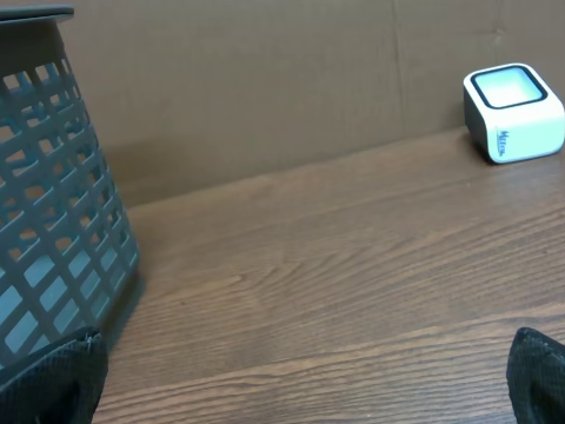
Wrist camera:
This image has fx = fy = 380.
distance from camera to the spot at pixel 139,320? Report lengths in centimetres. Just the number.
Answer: 39.5
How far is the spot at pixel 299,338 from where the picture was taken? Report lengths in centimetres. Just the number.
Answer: 31.7
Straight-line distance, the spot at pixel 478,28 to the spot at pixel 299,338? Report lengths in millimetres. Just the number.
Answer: 498
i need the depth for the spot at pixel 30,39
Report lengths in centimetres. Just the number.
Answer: 29.2
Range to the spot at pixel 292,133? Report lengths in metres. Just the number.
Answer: 0.613
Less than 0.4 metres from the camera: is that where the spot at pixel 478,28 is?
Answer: no
